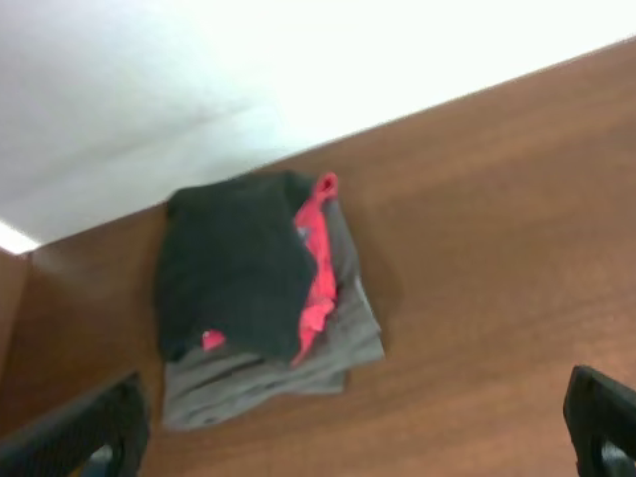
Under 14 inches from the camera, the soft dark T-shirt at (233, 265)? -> no
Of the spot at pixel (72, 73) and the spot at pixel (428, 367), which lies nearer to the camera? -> the spot at pixel (428, 367)
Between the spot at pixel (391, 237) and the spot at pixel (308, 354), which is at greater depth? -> the spot at pixel (391, 237)
